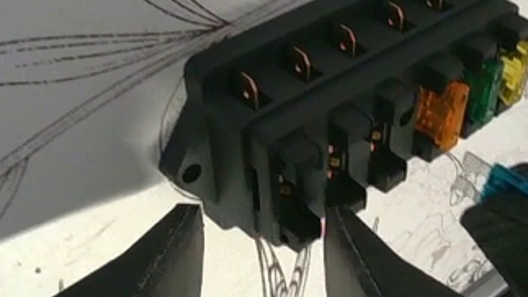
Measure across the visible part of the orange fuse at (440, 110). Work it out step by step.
Physical span: about 1.6 cm
Edges: (433, 142), (446, 83)
Span in the image = sqrt((446 - 433)^2 + (142 - 83)^2) = 60 px
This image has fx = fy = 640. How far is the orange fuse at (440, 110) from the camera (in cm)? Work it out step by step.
Distance = focal length * physical span / span in the image = 640 * 1.6 / 60 = 17.1 cm
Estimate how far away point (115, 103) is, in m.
0.14
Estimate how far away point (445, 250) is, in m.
0.31
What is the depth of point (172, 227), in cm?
12.5
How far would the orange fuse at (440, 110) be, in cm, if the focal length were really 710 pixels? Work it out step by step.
Distance = focal length * physical span / span in the image = 710 * 1.6 / 60 = 18.9 cm
